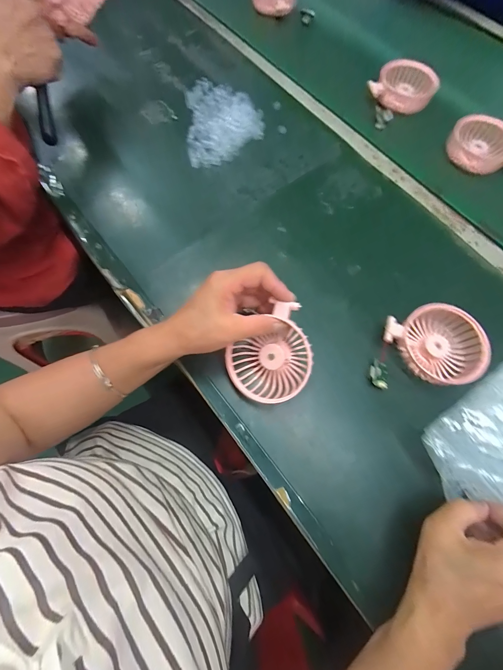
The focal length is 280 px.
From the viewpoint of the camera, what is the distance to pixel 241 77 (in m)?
0.496

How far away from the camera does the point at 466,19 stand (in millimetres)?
669

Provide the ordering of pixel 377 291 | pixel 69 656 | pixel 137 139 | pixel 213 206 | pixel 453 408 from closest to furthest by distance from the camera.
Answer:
pixel 69 656 < pixel 453 408 < pixel 377 291 < pixel 213 206 < pixel 137 139

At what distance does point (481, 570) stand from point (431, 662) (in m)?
0.085

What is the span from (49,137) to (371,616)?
0.663 metres

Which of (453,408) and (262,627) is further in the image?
(262,627)

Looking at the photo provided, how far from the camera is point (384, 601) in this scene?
263mm

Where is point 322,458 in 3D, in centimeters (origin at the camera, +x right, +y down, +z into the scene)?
(7.8, 13.6, 31.4)

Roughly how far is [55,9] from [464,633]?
825 mm

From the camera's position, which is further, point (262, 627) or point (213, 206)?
point (262, 627)

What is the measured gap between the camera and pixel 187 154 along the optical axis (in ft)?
1.433

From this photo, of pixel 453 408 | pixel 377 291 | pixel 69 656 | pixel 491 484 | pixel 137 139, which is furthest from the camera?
pixel 137 139

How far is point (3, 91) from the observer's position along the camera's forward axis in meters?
0.360

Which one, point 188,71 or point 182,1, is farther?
point 182,1

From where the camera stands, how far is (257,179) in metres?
0.416

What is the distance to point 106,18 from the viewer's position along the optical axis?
1.801ft

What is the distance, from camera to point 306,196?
0.412m

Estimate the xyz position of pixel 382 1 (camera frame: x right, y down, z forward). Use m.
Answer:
(0.318, -0.808, 0.688)

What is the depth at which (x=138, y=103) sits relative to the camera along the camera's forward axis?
0.474 m

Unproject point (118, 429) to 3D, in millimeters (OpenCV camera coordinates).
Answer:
(-183, 130, 391)

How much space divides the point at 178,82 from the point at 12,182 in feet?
1.073

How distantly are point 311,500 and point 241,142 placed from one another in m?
0.499

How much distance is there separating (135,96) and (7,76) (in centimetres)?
18.7
